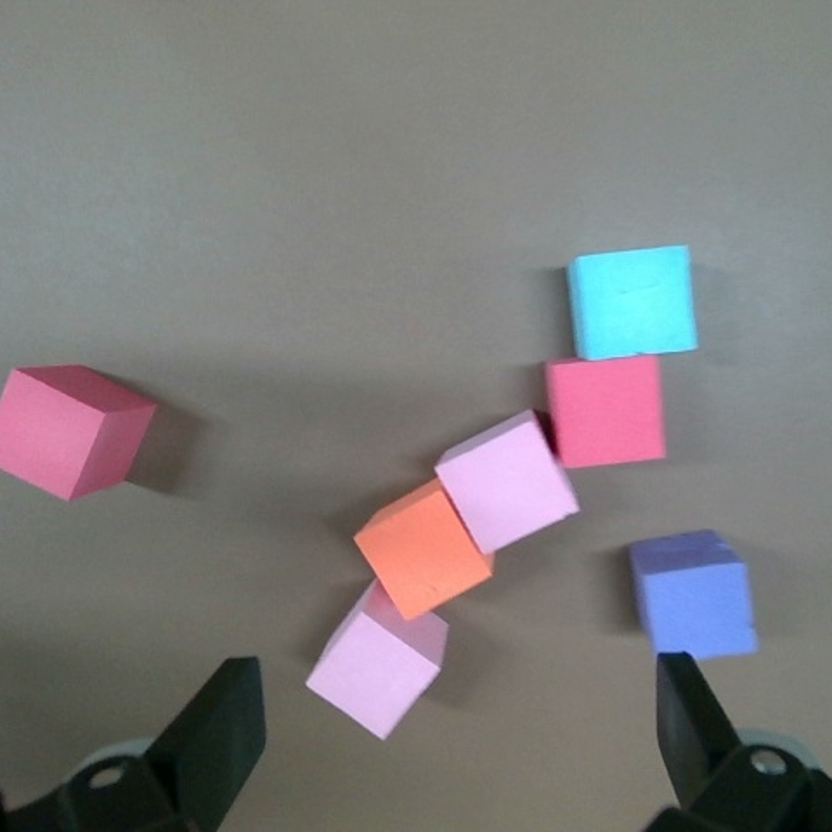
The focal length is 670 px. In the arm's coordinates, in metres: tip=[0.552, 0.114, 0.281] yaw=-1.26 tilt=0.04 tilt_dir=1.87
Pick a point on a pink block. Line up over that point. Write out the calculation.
Pink block: at (503, 477)
Going straight down, the gripper lands at: (499, 476)
Offset right in the picture ≈ 0.003 m
Offset up in the picture ≈ -0.001 m
Picture right, in the arm's axes = (cos(yaw), sin(yaw)) = (cos(-1.26), sin(-1.26)) = (0.306, -0.952)
Picture up, in the arm's axes = (-sin(yaw), cos(yaw)) = (0.952, 0.306)
Move = offset right · picture right + offset up · picture up = 0.003 · (0.306, -0.952) + (-0.001) · (0.952, 0.306) = (0.000, -0.003) m
Target = tip + move = (0.552, 0.114) + (0.000, -0.003) = (0.552, 0.111) m
Distance to move = √(0.000² + (-0.003)²) = 0.003 m
Lined up already (within 0.02 m)? 0.003 < 0.02, so yes
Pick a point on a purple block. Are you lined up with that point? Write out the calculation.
Purple block: at (692, 579)
Going straight down, the gripper lands at: (499, 476)
Offset right in the picture ≈ 0.113 m
Offset up in the picture ≈ -0.063 m
Picture right, in the arm's axes = (cos(yaw), sin(yaw)) = (cos(-1.26), sin(-1.26)) = (0.306, -0.952)
Picture up, in the arm's axes = (-sin(yaw), cos(yaw)) = (0.952, 0.306)
Move = offset right · picture right + offset up · picture up = 0.113 · (0.306, -0.952) + (-0.063) · (0.952, 0.306) = (-0.025, -0.127) m
Target = tip + move = (0.552, 0.114) + (-0.025, -0.127) = (0.527, -0.013) m
Distance to move = √((-0.025)² + (-0.127)²) = 0.129 m
Lined up (within 0.02 m)? 0.129 ≥ 0.02, so no
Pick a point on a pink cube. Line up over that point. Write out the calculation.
Pink cube: at (607, 403)
Going straight down, the gripper lands at: (499, 476)
Offset right in the picture ≈ 0.063 m
Offset up in the picture ≈ 0.042 m
Picture right, in the arm's axes = (cos(yaw), sin(yaw)) = (cos(-1.26), sin(-1.26)) = (0.306, -0.952)
Picture up, in the arm's axes = (-sin(yaw), cos(yaw)) = (0.952, 0.306)
Move = offset right · picture right + offset up · picture up = 0.063 · (0.306, -0.952) + 0.042 · (0.952, 0.306) = (0.059, -0.047) m
Target = tip + move = (0.552, 0.114) + (0.059, -0.047) = (0.611, 0.067) m
Distance to move = √(0.059² + (-0.047)²) = 0.075 m
Lined up already (within 0.02 m)? 0.075 ≥ 0.02, so no
